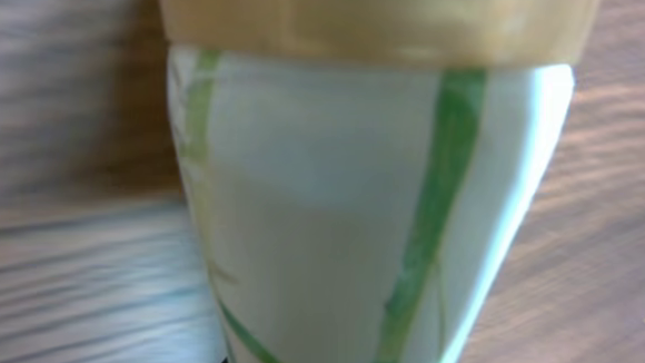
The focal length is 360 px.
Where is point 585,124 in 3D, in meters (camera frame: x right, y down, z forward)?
(0.117, -0.026, 0.159)

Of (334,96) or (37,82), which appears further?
(334,96)

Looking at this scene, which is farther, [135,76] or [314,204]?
[314,204]

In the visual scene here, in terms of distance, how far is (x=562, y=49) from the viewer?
14.4 cm

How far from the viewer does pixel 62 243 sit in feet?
0.342

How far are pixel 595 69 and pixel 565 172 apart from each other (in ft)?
0.148

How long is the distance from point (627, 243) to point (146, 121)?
245 mm

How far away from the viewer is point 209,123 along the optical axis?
0.351 feet

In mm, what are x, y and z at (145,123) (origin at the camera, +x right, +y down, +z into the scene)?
(-50, -16, 102)

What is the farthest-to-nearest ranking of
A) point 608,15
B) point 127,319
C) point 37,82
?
1. point 608,15
2. point 127,319
3. point 37,82

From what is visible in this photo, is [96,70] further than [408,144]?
No

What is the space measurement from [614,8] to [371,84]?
110 millimetres

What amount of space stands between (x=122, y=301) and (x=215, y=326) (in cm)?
3.2

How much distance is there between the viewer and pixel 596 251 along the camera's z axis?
0.625 feet

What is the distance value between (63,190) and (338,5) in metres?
0.097

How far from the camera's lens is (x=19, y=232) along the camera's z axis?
0.100 metres

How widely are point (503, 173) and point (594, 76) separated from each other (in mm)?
56

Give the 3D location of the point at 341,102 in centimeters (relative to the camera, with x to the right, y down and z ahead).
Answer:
(0.6, -2.6, 12.0)

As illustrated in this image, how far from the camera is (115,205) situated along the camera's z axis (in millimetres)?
106

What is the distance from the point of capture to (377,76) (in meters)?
0.123

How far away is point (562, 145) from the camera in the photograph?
0.158 metres

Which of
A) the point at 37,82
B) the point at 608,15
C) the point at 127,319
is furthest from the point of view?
the point at 608,15

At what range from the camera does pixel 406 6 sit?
11.9cm
